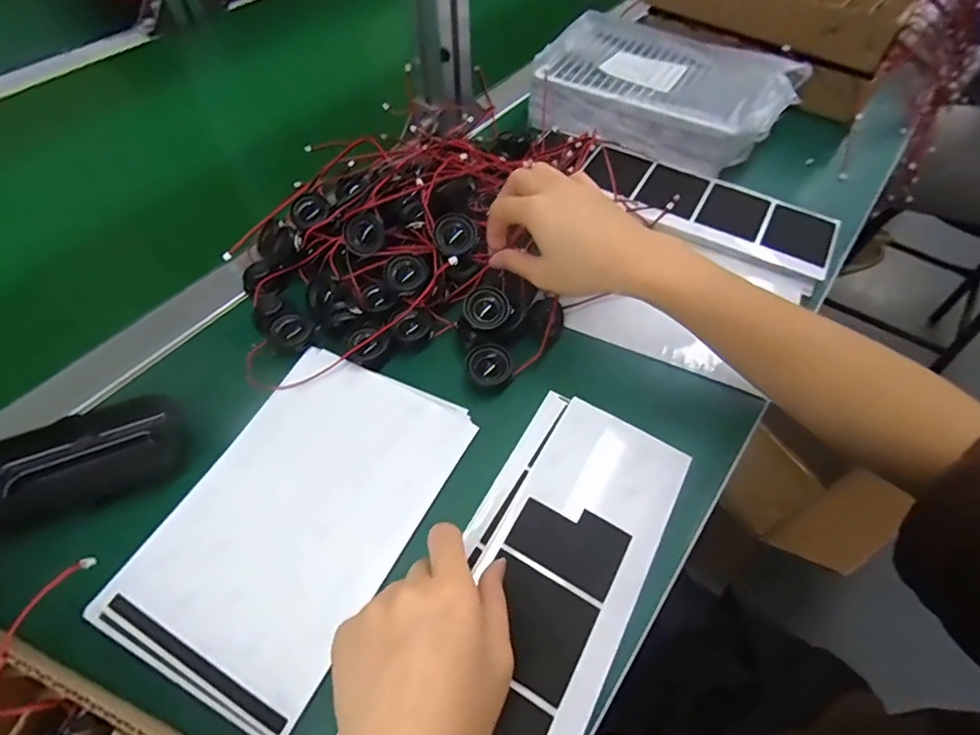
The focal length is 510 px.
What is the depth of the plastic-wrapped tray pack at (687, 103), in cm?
48.2
